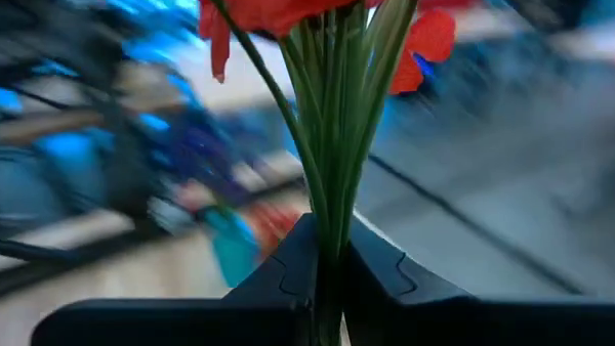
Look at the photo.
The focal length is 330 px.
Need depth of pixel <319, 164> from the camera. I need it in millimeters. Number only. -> 82
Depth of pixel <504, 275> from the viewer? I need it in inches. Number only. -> 61.6
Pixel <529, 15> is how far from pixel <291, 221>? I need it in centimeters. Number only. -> 329.8
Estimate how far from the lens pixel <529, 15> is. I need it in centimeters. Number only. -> 287.9
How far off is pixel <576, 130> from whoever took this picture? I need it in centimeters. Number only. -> 276.0
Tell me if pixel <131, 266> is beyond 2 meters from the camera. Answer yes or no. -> No.
